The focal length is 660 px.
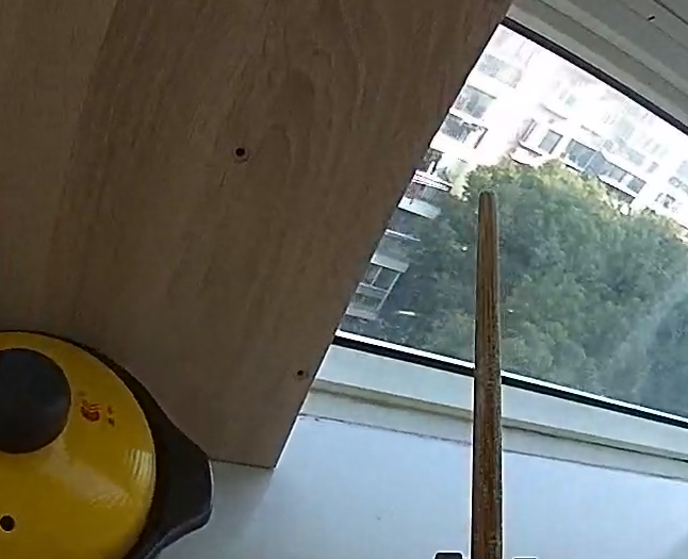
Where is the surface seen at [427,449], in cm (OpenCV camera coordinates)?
(6.7, 13.8, 51.7)

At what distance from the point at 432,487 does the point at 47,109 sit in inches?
14.94

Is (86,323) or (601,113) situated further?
(601,113)

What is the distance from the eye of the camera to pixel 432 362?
57.1 centimetres

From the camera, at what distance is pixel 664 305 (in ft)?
1.867

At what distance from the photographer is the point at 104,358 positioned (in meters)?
0.351

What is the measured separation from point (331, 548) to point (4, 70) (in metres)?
0.342

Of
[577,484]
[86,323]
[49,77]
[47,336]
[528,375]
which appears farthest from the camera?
[528,375]

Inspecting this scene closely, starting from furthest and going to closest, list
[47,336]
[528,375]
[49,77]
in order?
1. [528,375]
2. [47,336]
3. [49,77]

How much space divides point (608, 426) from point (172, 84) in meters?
0.535

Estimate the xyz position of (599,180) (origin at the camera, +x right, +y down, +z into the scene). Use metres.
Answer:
(0.193, -0.082, 0.482)

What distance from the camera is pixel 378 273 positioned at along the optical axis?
0.514m

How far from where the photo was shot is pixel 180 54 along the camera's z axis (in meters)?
0.291

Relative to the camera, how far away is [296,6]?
28.8cm

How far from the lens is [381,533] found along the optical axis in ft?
1.404

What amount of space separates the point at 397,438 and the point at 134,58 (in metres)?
0.355

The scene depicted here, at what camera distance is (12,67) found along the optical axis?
27.6cm

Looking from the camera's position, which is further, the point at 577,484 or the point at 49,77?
the point at 577,484

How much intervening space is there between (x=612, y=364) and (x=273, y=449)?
14.28 inches

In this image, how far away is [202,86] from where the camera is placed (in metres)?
0.301

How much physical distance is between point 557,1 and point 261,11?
161mm

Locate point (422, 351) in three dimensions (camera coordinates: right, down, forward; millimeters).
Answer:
(68, 63, 567)

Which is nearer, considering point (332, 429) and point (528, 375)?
point (332, 429)
